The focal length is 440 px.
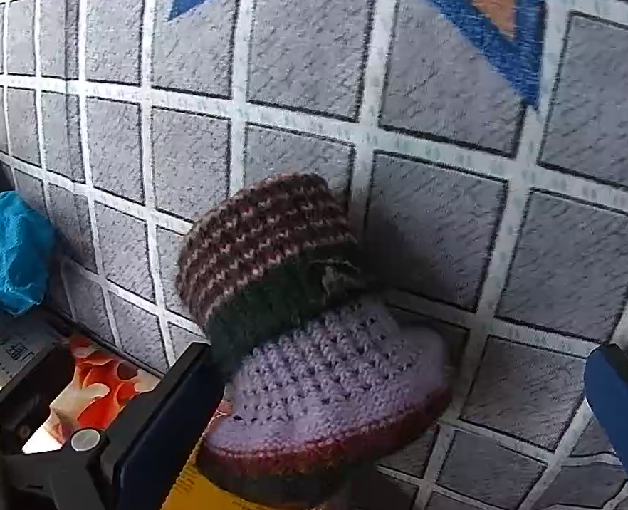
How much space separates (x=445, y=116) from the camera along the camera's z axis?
0.241 feet

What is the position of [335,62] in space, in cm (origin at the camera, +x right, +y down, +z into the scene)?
(0.3, -3.6, 7.8)

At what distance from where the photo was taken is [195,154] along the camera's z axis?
10.3cm

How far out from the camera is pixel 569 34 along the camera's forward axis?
5.7 centimetres

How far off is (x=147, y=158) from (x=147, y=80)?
0.021 meters

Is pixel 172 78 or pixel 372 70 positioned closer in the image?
pixel 372 70

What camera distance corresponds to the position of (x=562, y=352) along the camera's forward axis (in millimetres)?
83

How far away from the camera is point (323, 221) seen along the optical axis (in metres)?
0.084

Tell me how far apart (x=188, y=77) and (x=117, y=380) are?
0.128 m

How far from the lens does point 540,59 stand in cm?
6.1

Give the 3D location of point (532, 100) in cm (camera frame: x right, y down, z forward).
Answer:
(3.7, -2.7, 6.5)

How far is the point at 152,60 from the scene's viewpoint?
0.097 meters

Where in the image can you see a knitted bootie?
(300, 340)

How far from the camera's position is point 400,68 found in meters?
0.073

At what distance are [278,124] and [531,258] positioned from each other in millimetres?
59

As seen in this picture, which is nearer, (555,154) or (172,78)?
(555,154)

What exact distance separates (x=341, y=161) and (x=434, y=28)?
3.2 centimetres
